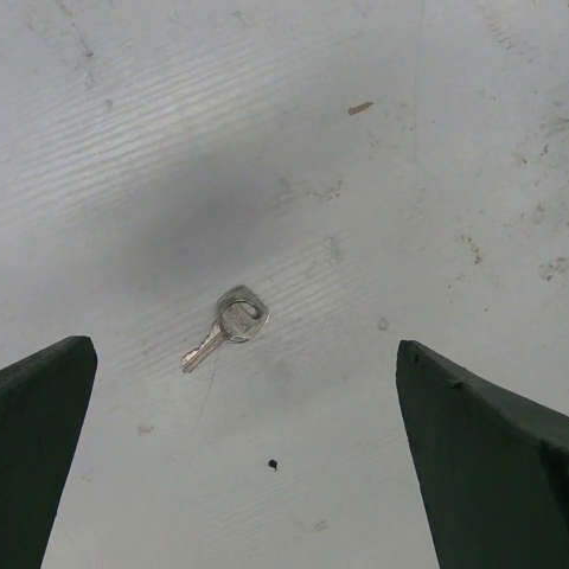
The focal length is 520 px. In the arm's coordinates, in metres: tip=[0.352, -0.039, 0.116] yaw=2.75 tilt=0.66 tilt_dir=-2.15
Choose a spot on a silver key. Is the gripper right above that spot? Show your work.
Silver key: at (241, 311)
Where the gripper would land: (222, 273)
Error right in the picture ≈ 0.009 m
Error up in the picture ≈ -0.019 m
Picture right, in the arm's axes = (cos(yaw), sin(yaw)) = (cos(2.75), sin(2.75)) = (-0.924, 0.382)
Picture up, in the arm's axes = (-sin(yaw), cos(yaw)) = (-0.382, -0.924)
Move = error right × picture right + error up × picture up = 0.009 × (-0.924, 0.382) + (-0.019) × (-0.382, -0.924) = (-0.001, 0.021) m
Target = tip + move = (0.352, -0.039) + (-0.001, 0.021) = (0.351, -0.018) m
Distance to move = √((-0.001)² + 0.021²) = 0.021 m
Lined up (within 0.02 m)? 0.021 ≥ 0.02, so no
